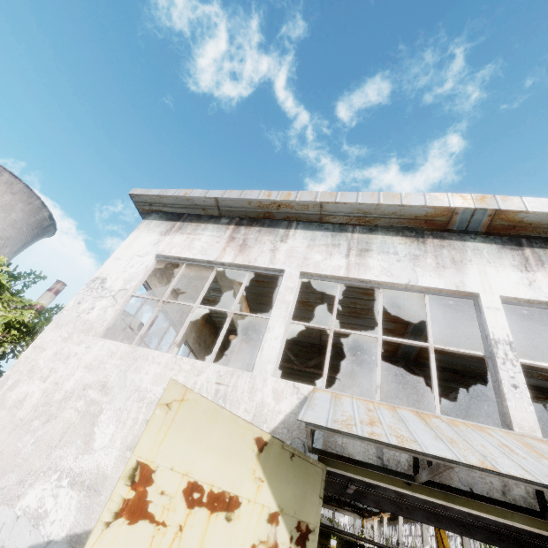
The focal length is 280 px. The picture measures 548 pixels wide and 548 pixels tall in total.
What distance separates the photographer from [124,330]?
856 cm

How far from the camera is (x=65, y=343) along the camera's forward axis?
6.13 meters

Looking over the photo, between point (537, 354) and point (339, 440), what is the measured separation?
9.72 meters

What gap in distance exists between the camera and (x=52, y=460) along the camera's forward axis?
15.1 feet

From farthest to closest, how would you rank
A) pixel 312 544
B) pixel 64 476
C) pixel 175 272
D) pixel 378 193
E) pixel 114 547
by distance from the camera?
1. pixel 175 272
2. pixel 378 193
3. pixel 64 476
4. pixel 312 544
5. pixel 114 547

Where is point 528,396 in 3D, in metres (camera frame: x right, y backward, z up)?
(3.99, -4.47, -1.92)

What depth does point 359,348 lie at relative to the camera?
41.6ft

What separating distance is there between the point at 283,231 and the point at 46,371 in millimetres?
6207

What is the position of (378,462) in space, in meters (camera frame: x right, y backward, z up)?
(1.51, -4.11, -2.72)

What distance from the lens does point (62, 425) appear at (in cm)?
495

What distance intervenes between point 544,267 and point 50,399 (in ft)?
33.8

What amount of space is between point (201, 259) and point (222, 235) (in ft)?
3.31

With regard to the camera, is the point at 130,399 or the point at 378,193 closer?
the point at 130,399

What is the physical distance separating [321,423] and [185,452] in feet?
4.64

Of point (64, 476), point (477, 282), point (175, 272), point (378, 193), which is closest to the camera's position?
point (64, 476)

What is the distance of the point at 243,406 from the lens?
4.84 m

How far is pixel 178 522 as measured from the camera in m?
2.51

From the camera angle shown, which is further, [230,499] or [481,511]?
[481,511]

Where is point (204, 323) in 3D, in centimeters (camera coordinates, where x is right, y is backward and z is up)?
(-326, -1328, -234)

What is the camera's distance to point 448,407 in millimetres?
14602

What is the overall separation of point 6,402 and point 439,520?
28.0ft

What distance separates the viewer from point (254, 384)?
16.7 ft

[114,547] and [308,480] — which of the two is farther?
[308,480]
